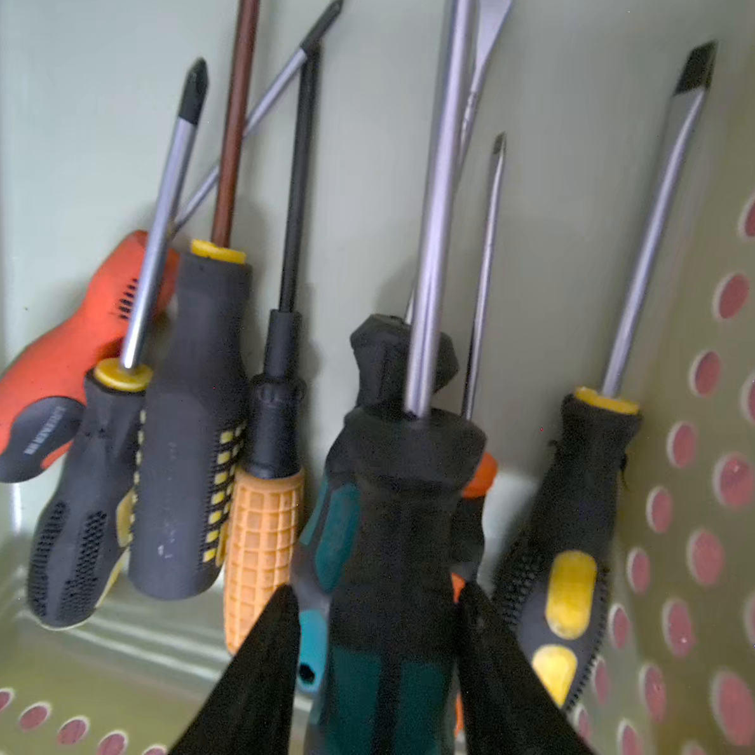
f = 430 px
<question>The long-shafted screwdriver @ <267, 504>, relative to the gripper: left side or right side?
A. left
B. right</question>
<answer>A. left</answer>
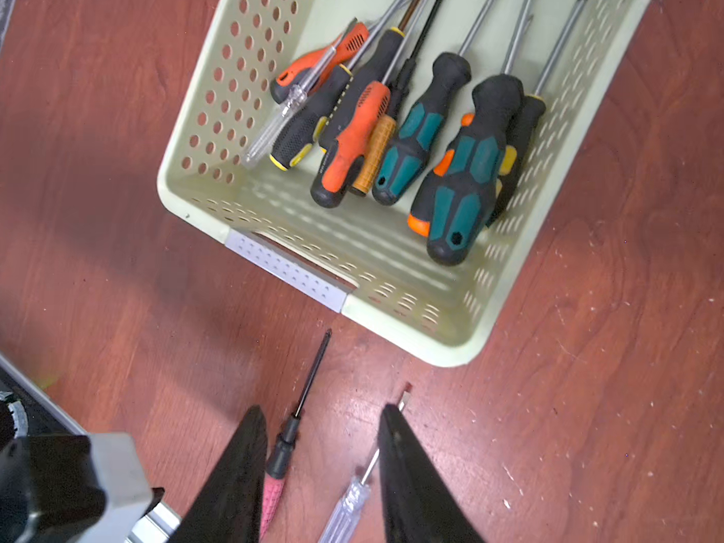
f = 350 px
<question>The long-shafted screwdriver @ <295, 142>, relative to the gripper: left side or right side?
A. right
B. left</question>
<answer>B. left</answer>
